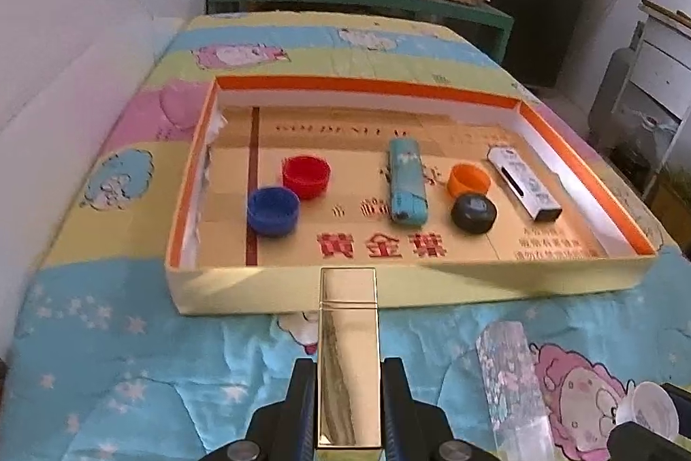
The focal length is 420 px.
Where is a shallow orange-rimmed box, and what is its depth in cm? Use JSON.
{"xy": [586, 278], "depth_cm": 22.6}
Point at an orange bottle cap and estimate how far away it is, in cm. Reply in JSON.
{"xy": [468, 182], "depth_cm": 28.8}
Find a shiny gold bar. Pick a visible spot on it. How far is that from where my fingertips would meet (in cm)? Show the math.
Where the fingertips would meet: at (349, 371), depth ≈ 13.1 cm
Shiny gold bar: at (348, 353), depth ≈ 12.0 cm
Forward = object depth − fingertip depth = 12.0 − 13.1 = -1.1 cm
Right of the fingertips ≈ 0.0 cm
Down from the fingertips ≈ -0.8 cm
Distance = √(forward² + right² + down²) = √((-1.1)² + 0.0² + (-0.8)²) = 1.4 cm
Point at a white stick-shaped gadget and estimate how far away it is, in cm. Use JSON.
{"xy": [525, 184], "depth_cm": 29.2}
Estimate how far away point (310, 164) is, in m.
0.268
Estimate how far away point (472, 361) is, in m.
0.197
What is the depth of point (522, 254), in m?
0.257
